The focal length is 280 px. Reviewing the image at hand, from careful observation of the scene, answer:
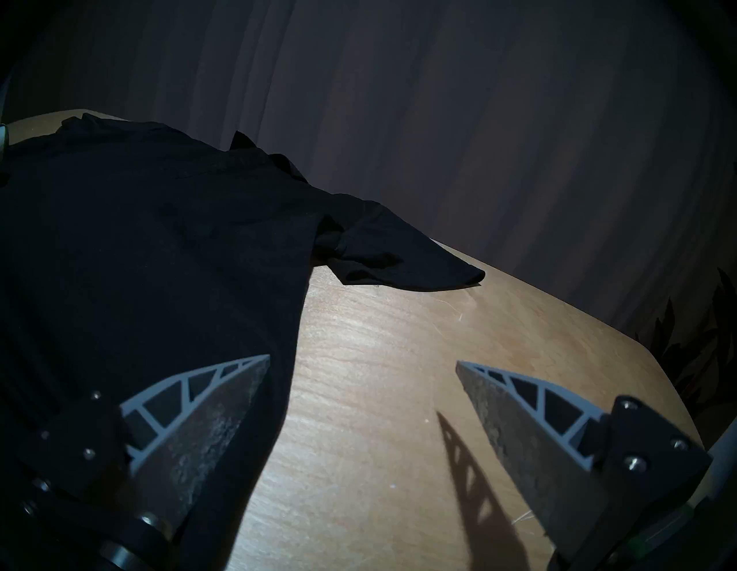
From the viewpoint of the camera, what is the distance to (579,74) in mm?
634

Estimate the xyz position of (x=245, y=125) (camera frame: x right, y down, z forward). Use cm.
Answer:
(-43.3, -57.5, 95.5)

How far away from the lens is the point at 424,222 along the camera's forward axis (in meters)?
0.98

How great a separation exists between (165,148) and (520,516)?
0.47 meters

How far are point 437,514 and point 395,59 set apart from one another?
3.452ft

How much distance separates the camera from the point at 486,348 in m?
0.20

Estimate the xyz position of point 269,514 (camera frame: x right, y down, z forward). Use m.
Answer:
(-0.030, 0.074, 0.079)

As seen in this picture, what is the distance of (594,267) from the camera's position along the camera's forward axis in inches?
32.18

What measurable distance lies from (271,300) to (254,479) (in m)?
0.09

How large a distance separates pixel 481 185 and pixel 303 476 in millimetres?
955

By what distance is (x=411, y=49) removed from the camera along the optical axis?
2.518 ft

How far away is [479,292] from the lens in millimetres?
280

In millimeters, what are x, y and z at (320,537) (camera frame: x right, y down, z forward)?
(-14, 82, 78)

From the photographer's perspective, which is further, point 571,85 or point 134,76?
point 134,76

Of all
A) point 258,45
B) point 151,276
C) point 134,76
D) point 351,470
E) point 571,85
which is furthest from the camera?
point 134,76

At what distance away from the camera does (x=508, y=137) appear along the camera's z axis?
788mm

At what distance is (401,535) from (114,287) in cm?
16.7

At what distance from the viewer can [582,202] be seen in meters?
0.76

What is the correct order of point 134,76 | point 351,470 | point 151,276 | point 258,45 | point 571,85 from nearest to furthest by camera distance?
point 351,470 < point 151,276 < point 571,85 < point 258,45 < point 134,76

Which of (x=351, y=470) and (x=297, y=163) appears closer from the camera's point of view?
(x=351, y=470)

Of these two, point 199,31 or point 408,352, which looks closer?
point 408,352

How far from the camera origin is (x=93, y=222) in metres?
0.15

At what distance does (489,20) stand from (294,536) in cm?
111.5
